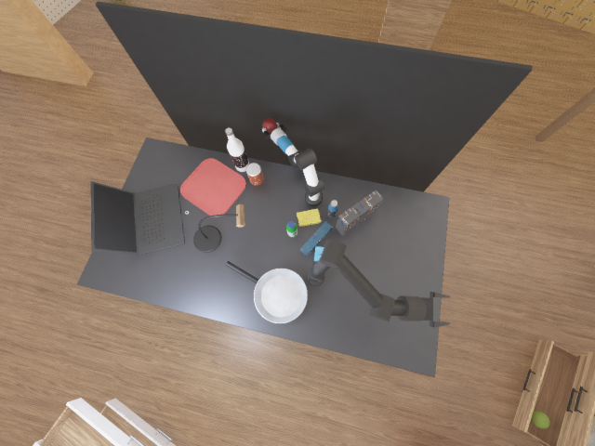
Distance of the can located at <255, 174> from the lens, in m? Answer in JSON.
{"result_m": 1.43}
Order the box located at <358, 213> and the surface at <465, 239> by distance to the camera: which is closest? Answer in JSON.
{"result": "box located at <358, 213>"}
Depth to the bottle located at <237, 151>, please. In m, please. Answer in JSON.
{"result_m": 1.39}
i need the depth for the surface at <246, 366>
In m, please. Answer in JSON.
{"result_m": 1.82}
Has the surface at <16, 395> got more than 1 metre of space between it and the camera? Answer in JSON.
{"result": true}
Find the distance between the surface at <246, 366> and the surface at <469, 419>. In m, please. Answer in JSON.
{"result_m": 1.34}
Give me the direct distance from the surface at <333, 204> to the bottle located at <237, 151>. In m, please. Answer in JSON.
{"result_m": 0.52}
